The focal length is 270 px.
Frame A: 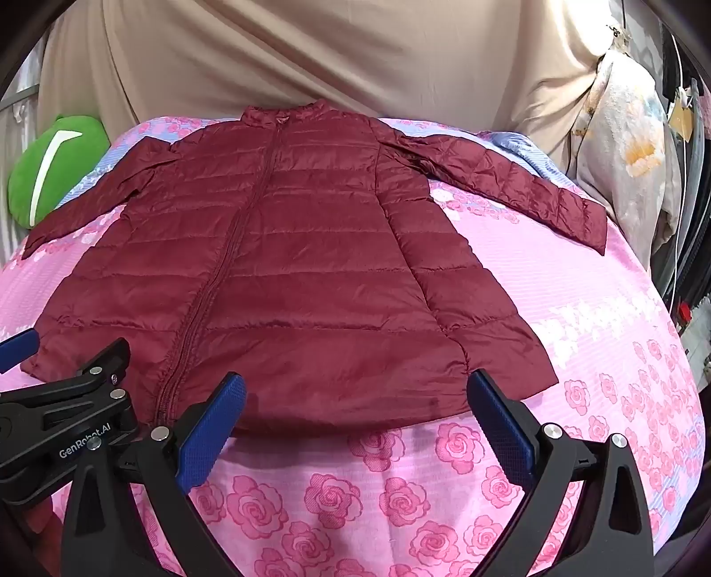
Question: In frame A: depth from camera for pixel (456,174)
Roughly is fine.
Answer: 44 cm

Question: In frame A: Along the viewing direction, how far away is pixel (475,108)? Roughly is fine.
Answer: 58 cm

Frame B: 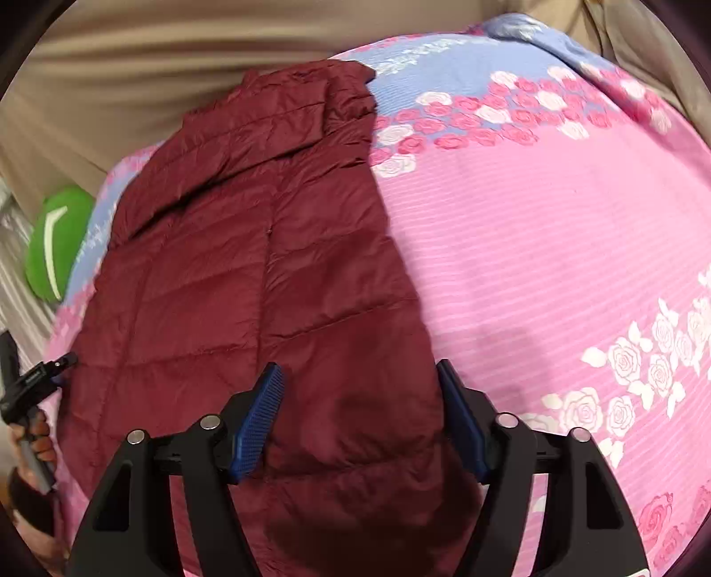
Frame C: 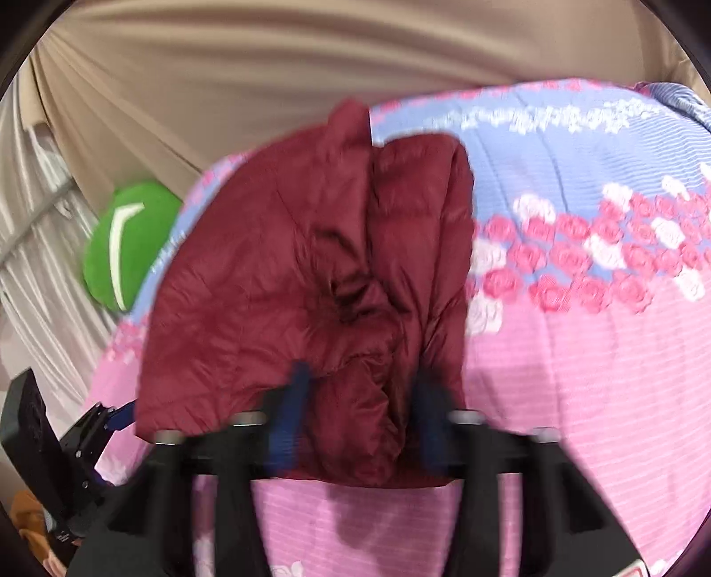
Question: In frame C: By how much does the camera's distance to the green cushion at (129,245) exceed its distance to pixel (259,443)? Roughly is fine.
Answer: 43 cm

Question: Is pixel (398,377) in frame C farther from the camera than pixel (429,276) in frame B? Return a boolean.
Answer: False

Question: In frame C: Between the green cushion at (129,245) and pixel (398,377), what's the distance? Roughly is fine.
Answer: 72 cm

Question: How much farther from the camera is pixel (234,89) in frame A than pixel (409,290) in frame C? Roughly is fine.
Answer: 35 cm

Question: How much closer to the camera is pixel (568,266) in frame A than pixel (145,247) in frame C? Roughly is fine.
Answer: 16 cm

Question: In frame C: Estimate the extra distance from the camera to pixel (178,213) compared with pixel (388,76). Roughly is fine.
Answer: 24 cm

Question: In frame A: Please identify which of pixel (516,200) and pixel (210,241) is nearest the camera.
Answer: Pixel (210,241)

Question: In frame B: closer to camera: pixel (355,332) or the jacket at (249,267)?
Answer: Pixel (355,332)

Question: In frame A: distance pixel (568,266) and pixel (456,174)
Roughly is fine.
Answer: 26 cm

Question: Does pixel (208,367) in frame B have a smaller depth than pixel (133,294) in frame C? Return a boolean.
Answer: True

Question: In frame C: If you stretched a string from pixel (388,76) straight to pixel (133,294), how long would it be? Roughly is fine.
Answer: 73 cm

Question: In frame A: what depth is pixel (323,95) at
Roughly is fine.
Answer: 54 cm

